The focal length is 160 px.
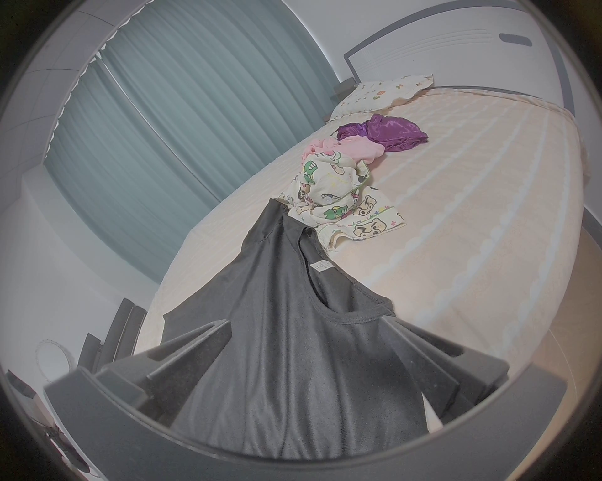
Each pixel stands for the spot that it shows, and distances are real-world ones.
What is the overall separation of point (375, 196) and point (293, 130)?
4.891 feet

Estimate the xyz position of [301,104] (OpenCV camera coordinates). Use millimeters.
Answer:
(7, -1308, 1270)

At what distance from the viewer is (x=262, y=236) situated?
399mm

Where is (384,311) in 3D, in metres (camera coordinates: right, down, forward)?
(0.086, 0.072, 0.147)

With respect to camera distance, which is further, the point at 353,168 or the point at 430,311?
the point at 353,168

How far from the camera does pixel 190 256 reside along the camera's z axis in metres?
0.740

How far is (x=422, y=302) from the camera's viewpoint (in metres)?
0.139

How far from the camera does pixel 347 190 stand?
26.5 cm

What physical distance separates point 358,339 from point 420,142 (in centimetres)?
45.3

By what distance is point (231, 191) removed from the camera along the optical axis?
1555 millimetres

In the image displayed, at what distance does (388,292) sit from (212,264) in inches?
20.02

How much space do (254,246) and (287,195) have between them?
0.485 feet

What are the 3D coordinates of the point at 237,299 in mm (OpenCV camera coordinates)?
(-125, 116, 301)

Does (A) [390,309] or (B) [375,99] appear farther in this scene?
(B) [375,99]

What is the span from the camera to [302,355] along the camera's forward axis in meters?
0.168

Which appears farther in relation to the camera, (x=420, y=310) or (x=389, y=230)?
(x=389, y=230)

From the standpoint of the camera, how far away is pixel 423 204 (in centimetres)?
21.4

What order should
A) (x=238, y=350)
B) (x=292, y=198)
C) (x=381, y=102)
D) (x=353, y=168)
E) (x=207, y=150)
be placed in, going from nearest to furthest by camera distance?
1. (x=238, y=350)
2. (x=353, y=168)
3. (x=292, y=198)
4. (x=381, y=102)
5. (x=207, y=150)

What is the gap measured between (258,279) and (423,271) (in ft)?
0.888

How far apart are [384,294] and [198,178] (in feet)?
5.827

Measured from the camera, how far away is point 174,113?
3.231ft

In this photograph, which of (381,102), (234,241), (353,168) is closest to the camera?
(353,168)

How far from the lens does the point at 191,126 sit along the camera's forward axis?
1.104 metres
